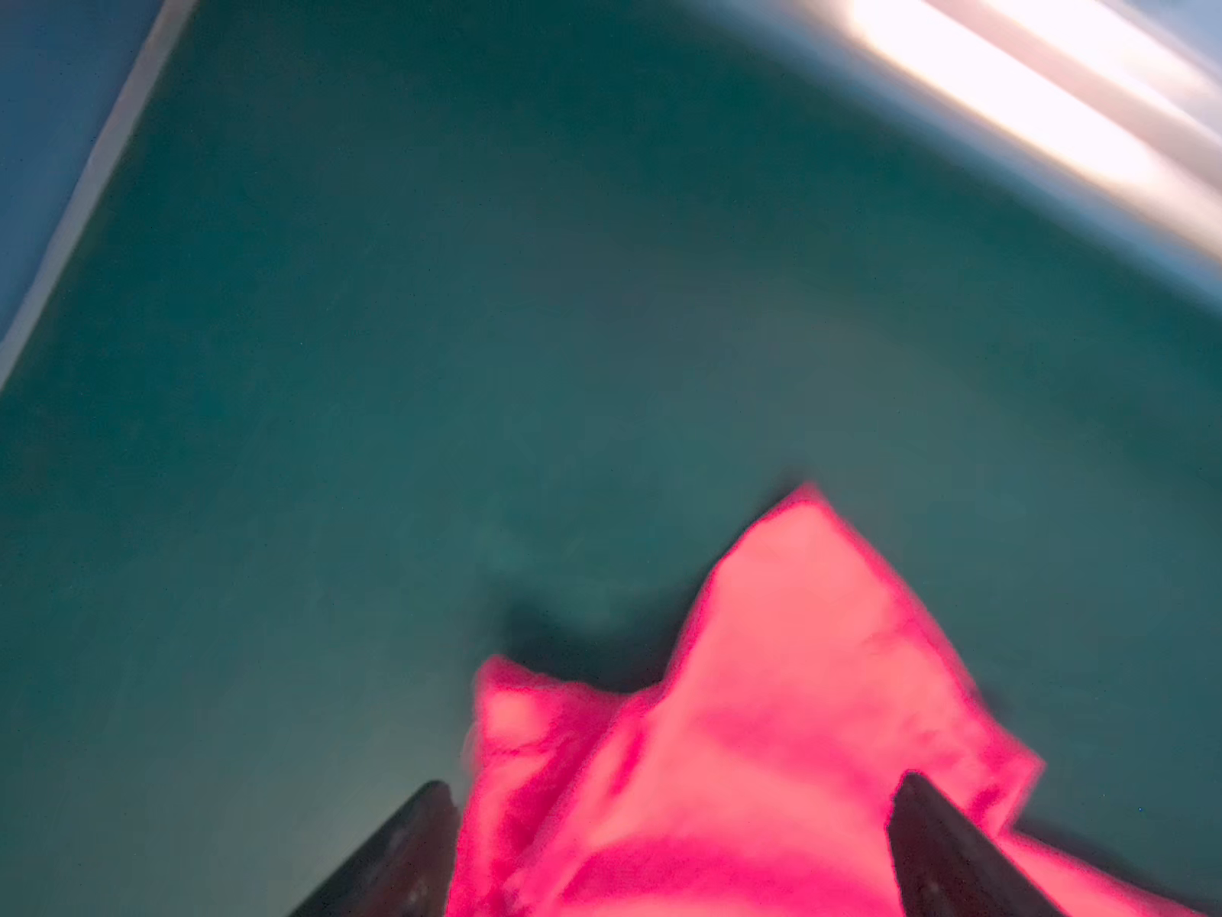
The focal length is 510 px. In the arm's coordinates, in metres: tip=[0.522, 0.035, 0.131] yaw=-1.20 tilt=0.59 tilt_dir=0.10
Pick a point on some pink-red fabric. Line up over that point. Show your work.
Pink-red fabric: pixel (700, 794)
Where the gripper would land: (619, 649)
Gap right in the picture: about 0.032 m
Gap up in the picture: about -0.051 m
Picture right, in the arm's axes = (cos(yaw), sin(yaw)) = (cos(-1.20), sin(-1.20)) = (0.362, -0.932)
Picture up, in the arm's axes = (-sin(yaw), cos(yaw)) = (0.932, 0.362)
Move = gap right * picture right + gap up * picture up = 0.032 * (0.362, -0.932) + (-0.051) * (0.932, 0.362) = (-0.036, -0.048) m
Target = tip + move = (0.522, 0.035) + (-0.036, -0.048) = (0.486, -0.013) m
Distance to move = sqrt((-0.036)^2 + (-0.048)^2) = 0.060 m
Lined up to begin with (within 0.02 m)? 0.060 >= 0.02, so no
